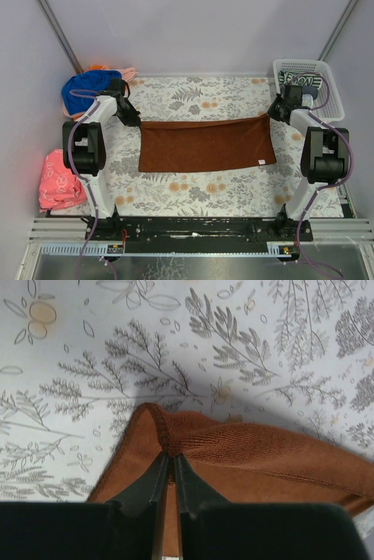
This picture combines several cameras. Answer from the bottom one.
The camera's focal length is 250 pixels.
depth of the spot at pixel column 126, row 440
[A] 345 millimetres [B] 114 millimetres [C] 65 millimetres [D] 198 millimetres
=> D
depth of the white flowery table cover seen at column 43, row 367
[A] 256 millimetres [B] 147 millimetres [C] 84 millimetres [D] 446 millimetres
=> B
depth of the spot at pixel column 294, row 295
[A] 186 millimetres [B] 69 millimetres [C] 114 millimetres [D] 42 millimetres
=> A
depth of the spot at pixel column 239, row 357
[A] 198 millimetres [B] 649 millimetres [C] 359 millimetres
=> A
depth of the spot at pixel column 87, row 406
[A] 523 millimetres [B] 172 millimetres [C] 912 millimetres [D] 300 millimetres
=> B
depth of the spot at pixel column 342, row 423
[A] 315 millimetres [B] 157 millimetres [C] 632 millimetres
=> A
